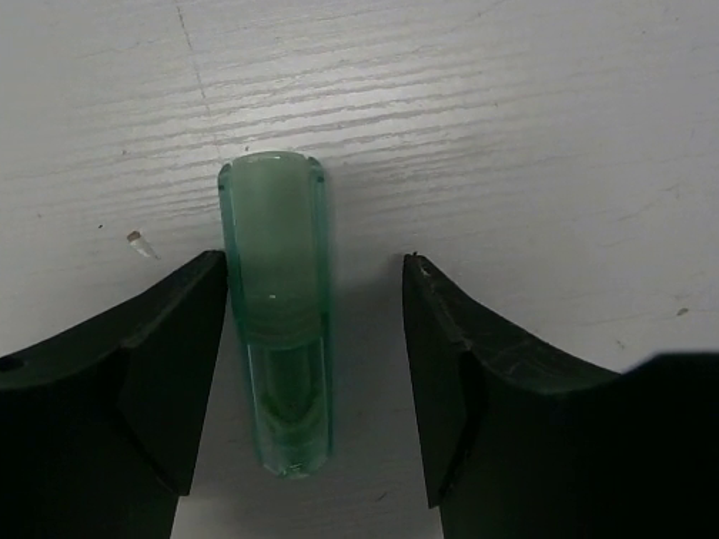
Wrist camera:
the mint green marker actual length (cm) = 8.5
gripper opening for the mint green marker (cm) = 2.4
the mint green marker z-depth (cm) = 13.7
